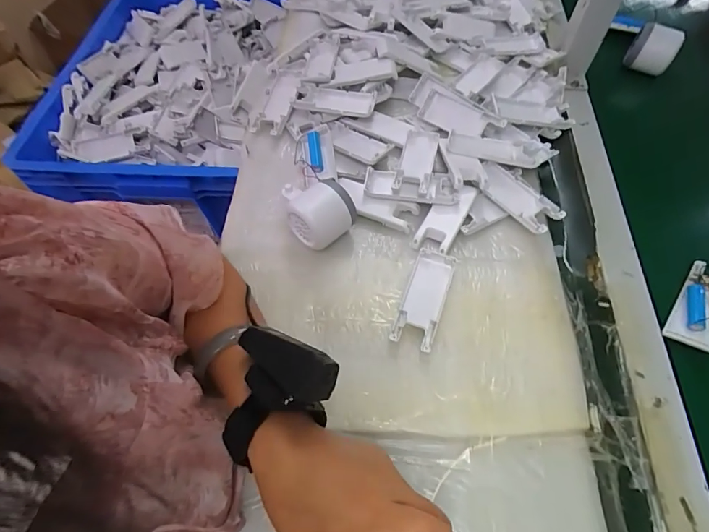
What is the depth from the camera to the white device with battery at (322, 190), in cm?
44.5
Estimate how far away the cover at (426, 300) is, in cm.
39.6
